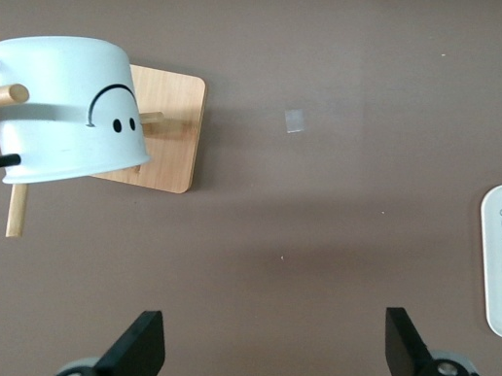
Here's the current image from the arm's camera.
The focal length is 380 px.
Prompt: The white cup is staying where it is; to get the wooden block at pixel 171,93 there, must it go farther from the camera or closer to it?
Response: Closer

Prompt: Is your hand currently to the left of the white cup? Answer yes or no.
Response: No

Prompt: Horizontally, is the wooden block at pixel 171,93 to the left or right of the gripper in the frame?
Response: Left

